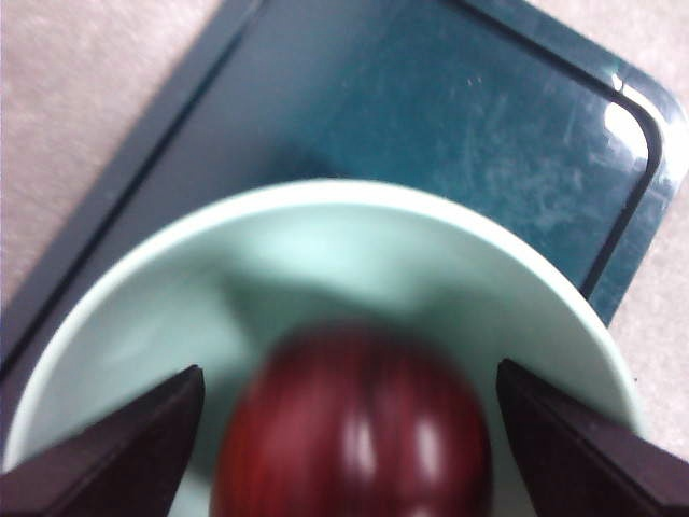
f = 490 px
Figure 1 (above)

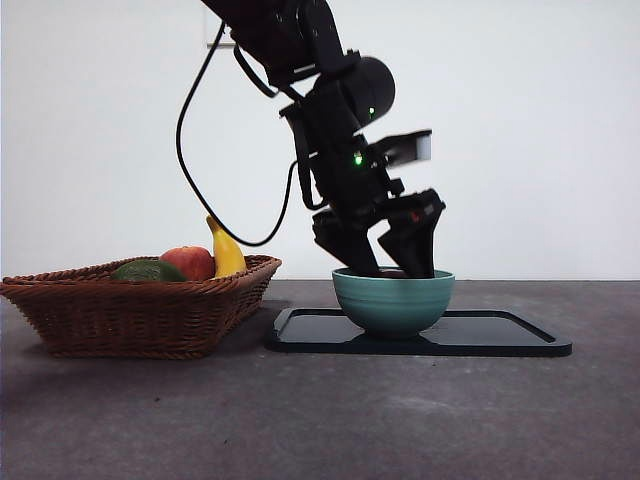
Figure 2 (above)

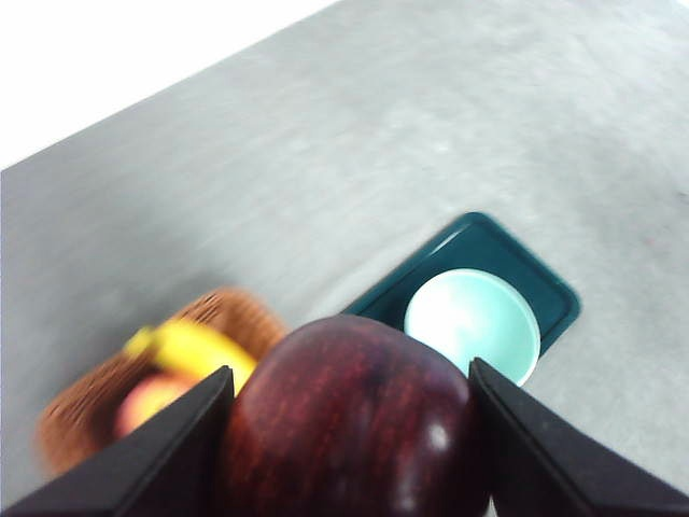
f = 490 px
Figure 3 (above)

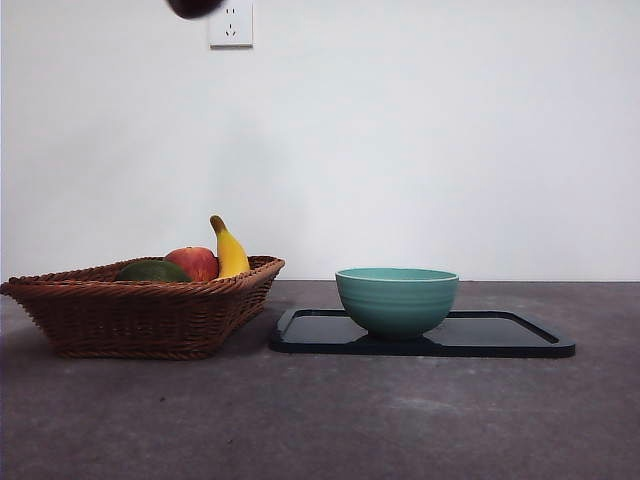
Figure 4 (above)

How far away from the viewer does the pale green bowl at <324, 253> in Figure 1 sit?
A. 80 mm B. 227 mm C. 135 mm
C.
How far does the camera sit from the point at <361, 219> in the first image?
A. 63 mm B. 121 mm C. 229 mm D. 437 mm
B.
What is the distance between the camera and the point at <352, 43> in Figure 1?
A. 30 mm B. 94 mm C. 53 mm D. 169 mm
D.
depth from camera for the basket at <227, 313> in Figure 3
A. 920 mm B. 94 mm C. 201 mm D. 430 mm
D.
